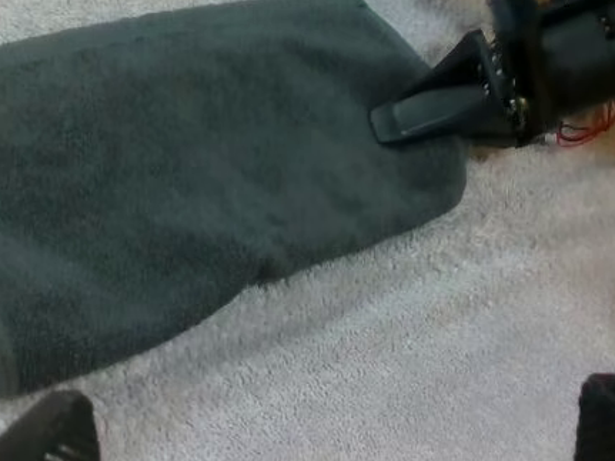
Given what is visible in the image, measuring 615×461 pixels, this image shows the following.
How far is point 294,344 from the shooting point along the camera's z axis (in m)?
0.401

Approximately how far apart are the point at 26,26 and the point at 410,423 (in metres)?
0.259

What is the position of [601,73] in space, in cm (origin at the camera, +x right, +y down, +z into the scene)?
(14.2, -7.6, 42.2)

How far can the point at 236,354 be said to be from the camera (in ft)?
1.264

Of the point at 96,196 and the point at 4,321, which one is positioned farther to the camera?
the point at 96,196

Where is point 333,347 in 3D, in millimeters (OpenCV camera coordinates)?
(12, 55, 410)

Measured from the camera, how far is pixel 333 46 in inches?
19.31

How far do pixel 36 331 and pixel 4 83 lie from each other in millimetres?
122

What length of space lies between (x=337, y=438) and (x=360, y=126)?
17.2 centimetres

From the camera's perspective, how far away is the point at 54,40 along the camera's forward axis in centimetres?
41.0

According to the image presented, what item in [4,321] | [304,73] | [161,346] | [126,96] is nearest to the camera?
[4,321]

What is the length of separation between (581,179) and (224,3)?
24.5 cm

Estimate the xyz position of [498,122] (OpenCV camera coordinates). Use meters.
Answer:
(0.099, -0.056, 0.452)

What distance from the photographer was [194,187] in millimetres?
408

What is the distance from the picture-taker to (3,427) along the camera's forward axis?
0.329 meters

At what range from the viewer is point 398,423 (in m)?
0.409

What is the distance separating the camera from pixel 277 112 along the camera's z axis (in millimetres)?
451

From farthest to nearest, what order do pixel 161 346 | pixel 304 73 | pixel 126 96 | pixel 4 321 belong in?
pixel 304 73 → pixel 126 96 → pixel 161 346 → pixel 4 321

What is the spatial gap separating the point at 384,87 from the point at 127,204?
6.98 inches

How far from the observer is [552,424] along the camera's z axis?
0.452m

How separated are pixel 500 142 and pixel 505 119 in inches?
0.97

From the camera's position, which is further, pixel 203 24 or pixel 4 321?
pixel 203 24

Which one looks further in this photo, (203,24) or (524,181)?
(524,181)
